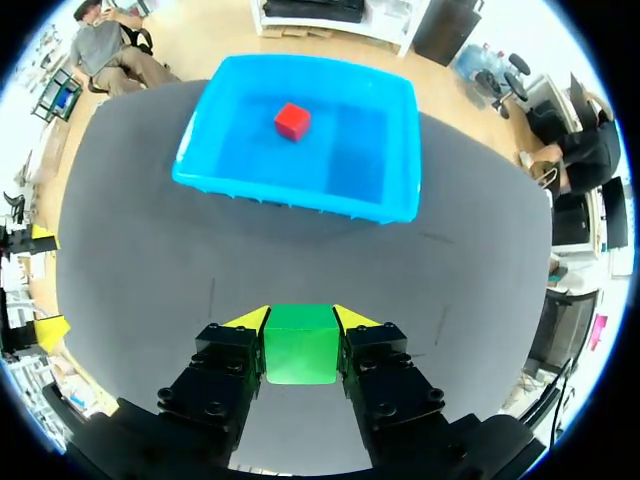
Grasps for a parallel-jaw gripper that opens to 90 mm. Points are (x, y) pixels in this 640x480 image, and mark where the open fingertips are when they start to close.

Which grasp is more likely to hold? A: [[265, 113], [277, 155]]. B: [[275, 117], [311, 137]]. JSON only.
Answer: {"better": "B", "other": "slips"}

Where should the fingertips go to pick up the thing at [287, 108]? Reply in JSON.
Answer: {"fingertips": [[276, 151], [320, 112]]}

